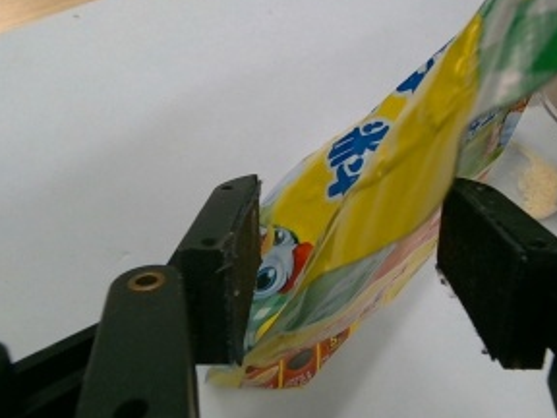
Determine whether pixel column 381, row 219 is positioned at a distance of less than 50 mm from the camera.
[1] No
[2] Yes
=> 1
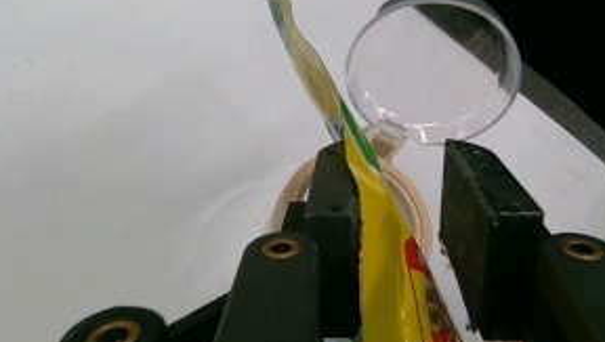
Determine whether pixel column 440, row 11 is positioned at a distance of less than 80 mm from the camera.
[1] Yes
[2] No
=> 2
